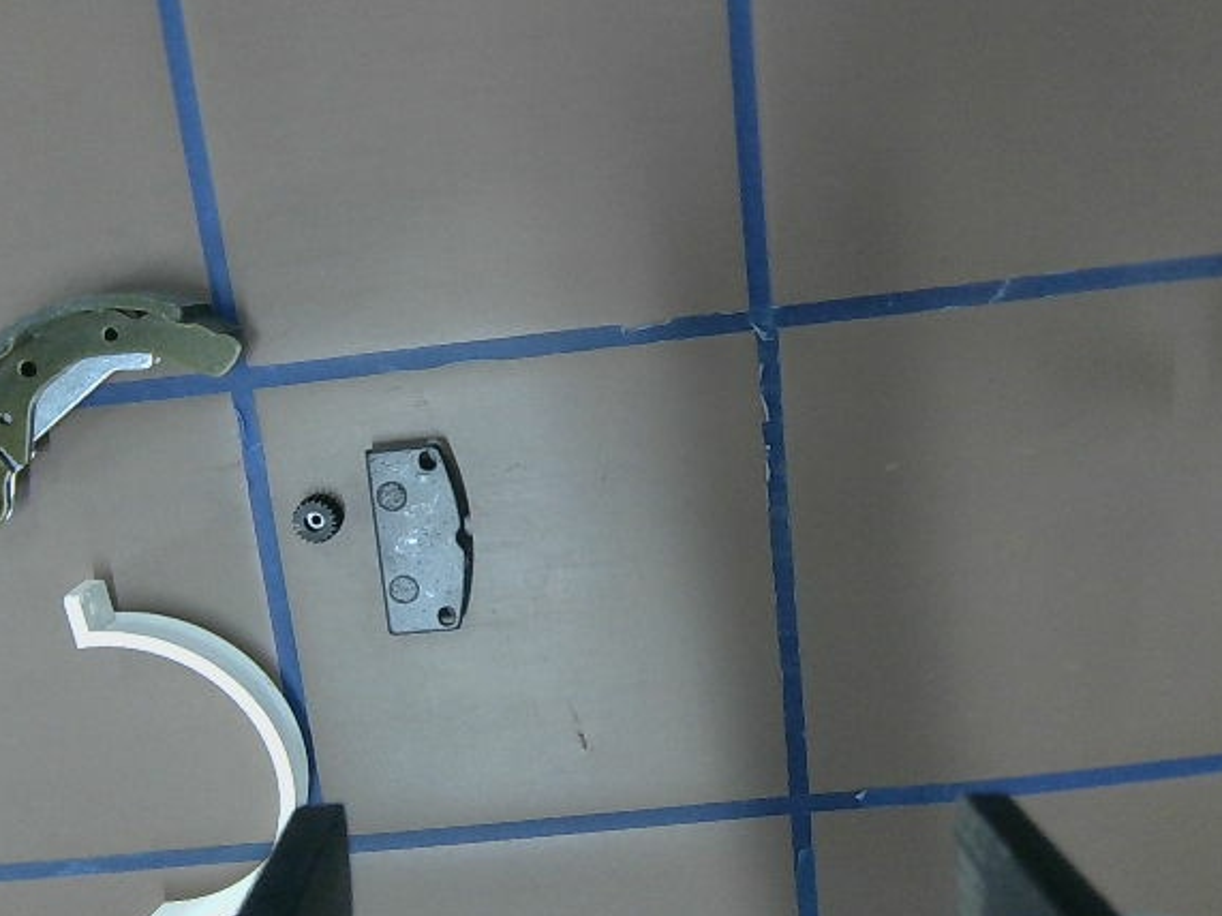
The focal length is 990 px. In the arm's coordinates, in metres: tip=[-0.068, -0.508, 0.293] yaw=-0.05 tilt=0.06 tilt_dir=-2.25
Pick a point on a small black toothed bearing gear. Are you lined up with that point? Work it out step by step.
Small black toothed bearing gear: pixel (319, 514)
Where the gripper would land: (619, 483)
Error right in the image ≈ -0.138 m
Error up in the image ≈ -0.010 m
Image right, in the arm's axes = (cos(yaw), sin(yaw)) = (cos(-0.05), sin(-0.05)) = (0.999, -0.050)
Image up, in the arm's axes = (-sin(yaw), cos(yaw)) = (0.050, 0.999)
Move = error right × image right + error up × image up = -0.138 × (0.999, -0.050) + (-0.010) × (0.050, 0.999) = (-0.138, -0.003) m
New position = tip + move = (-0.068, -0.508) + (-0.138, -0.003) = (-0.206, -0.511) m
Distance to move = √((-0.138)² + (-0.003)²) = 0.138 m
Lined up (within 0.02 m)? 0.138 ≥ 0.02, so no
